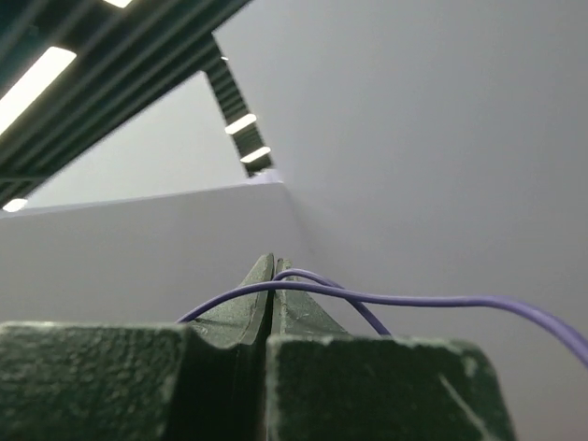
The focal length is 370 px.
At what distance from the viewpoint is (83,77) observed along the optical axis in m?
2.407

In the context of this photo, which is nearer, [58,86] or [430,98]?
[430,98]

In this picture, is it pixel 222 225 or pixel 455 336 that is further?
pixel 455 336

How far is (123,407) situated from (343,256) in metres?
0.674

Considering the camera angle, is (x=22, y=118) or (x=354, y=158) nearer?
(x=354, y=158)

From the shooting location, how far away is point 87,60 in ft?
7.704

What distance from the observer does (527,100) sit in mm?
530

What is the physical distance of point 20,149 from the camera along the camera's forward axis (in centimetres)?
283.1

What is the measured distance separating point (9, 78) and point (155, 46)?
38.62 inches

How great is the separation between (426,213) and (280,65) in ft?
1.248

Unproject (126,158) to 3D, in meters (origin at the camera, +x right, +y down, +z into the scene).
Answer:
(-0.396, -0.147, 0.862)

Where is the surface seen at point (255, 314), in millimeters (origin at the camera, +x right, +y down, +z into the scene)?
(-9, 23, 88)

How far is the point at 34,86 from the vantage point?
2383 mm

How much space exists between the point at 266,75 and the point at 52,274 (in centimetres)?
51.7

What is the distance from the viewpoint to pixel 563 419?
581mm

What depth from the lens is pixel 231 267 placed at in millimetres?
541

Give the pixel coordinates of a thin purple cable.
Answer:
(415, 301)

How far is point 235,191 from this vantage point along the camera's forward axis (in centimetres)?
62.2
